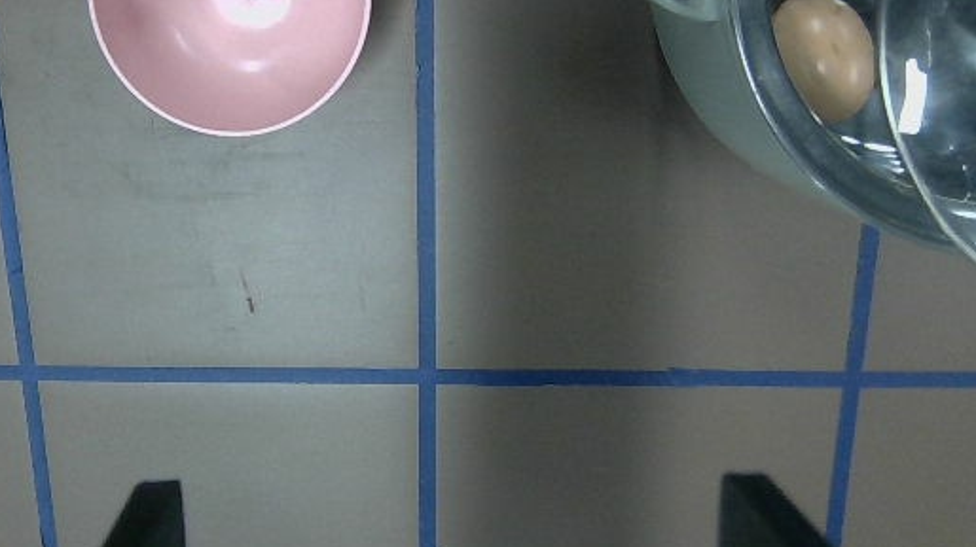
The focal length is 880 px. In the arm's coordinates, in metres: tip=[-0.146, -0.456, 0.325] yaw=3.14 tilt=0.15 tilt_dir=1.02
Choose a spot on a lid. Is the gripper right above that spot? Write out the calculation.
Lid: pixel (925, 8)
Going straight down, the gripper lands at: (445, 149)
Gap right in the picture ~ 0.221 m
Gap up in the picture ~ 0.077 m
Picture right, in the arm's axes = (cos(yaw), sin(yaw)) = (cos(3.14), sin(3.14)) = (-1.000, 0.002)
Picture up, in the arm's axes = (-sin(yaw), cos(yaw)) = (-0.002, -1.000)
Move = gap right * picture right + gap up * picture up = 0.221 * (-1.000, 0.002) + 0.077 * (-0.002, -1.000) = (-0.221, -0.077) m
New position = tip + move = (-0.146, -0.456) + (-0.221, -0.077) = (-0.367, -0.533) m
Distance to move = sqrt((-0.221)**2 + (-0.077)**2) = 0.234 m
Lined up (within 0.02 m)? 0.234 >= 0.02, so no
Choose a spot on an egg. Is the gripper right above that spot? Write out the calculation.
Egg: pixel (823, 38)
Going straight down, the gripper lands at: (445, 149)
Gap right in the picture ~ 0.163 m
Gap up in the picture ~ 0.065 m
Picture right, in the arm's axes = (cos(yaw), sin(yaw)) = (cos(3.14), sin(3.14)) = (-1.000, 0.002)
Picture up, in the arm's axes = (-sin(yaw), cos(yaw)) = (-0.002, -1.000)
Move = gap right * picture right + gap up * picture up = 0.163 * (-1.000, 0.002) + 0.065 * (-0.002, -1.000) = (-0.163, -0.065) m
New position = tip + move = (-0.146, -0.456) + (-0.163, -0.065) = (-0.309, -0.521) m
Distance to move = sqrt((-0.163)**2 + (-0.065)**2) = 0.175 m
Lined up (within 0.02 m)? 0.175 >= 0.02, so no
